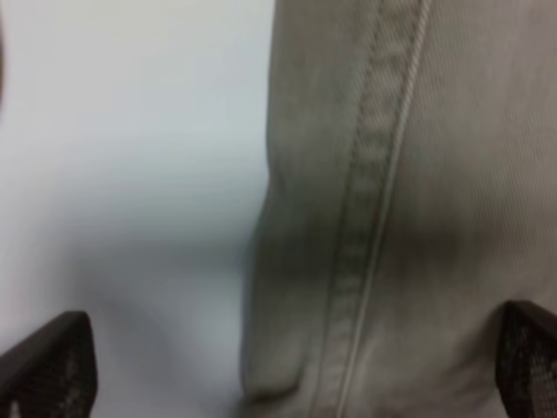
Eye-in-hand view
Prompt: What's the distance from my viewpoint to the spot at [90, 95]?
A. 11.6cm B. 6.3cm
Response: A

Prompt: Depth ordering question: the spot at [473, 106] in front of the spot at [412, 324] relative to the camera?
A. Yes B. No
Response: A

Prompt: Range to the stitched hem at pixel [373, 174]?
A. 12.5cm B. 51.4cm C. 25.4cm
Response: A

Prompt: Guess how far the spot at [483, 215] is from the lens.
A. 13.1cm B. 8.8cm
Response: A

Prompt: Taking depth into account, what's the distance between the spot at [305, 218] and the spot at [412, 324]?
A. 15.5cm B. 4.3cm C. 8.2cm
Response: B

Prompt: What distance separates the spot at [251, 128] from the camera?
A. 8.7cm B. 12.3cm C. 6.2cm D. 17.3cm
Response: B

Prompt: Give the depth of the spot at [389, 229] relative to the camera.
A. 27.4cm B. 13.2cm
Response: B

